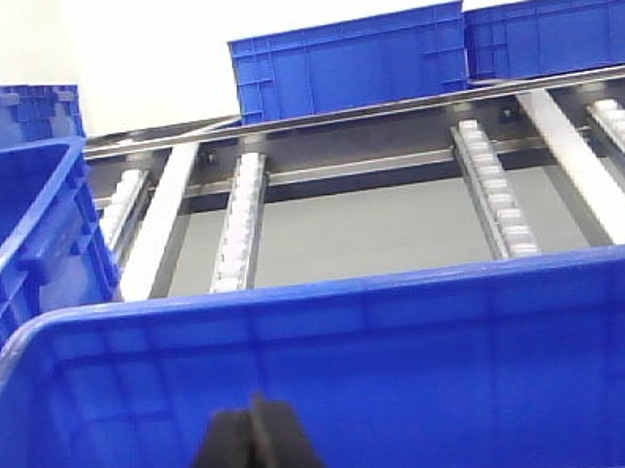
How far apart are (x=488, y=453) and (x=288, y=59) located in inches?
38.08

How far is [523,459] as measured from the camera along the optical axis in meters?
0.496

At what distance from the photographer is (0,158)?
0.741 meters

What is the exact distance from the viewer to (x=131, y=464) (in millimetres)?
506

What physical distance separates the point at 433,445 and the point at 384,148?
25.14 inches

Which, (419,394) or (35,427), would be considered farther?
(419,394)

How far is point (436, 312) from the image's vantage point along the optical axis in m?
0.445

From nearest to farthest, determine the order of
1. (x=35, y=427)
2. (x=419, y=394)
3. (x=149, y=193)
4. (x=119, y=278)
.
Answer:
(x=35, y=427), (x=419, y=394), (x=119, y=278), (x=149, y=193)

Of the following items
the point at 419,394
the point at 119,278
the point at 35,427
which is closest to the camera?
the point at 35,427

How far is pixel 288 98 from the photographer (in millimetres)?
1365

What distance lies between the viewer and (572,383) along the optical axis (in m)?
0.468

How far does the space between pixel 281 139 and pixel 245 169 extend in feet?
0.242

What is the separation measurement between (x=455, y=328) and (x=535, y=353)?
0.050 meters

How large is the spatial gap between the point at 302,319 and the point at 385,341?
5.1 cm

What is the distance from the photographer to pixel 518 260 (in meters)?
0.441

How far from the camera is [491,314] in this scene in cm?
44.5

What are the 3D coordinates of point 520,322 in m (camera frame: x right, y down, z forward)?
(0.116, 0.050, 0.448)

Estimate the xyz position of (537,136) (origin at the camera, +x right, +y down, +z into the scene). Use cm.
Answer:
(29.1, -12.7, 104.6)

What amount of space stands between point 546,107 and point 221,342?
0.689m

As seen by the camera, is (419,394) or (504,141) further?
(504,141)

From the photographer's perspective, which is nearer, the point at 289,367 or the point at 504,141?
the point at 289,367

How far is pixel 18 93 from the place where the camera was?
163.8 cm

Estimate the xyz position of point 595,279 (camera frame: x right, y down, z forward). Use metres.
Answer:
(0.152, 0.025, 0.434)
